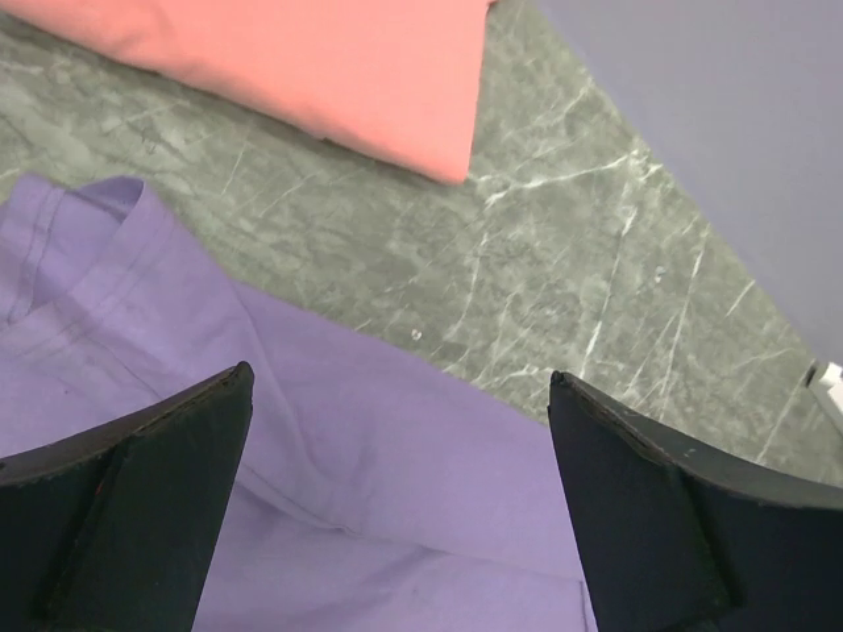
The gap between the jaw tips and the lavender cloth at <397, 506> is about 8 in.
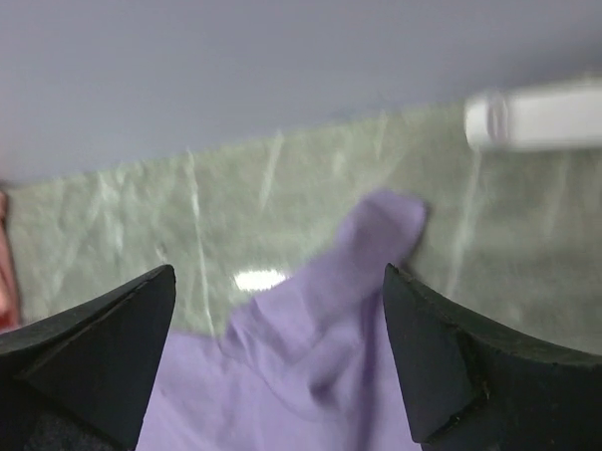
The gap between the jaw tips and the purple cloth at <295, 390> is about 6 in.
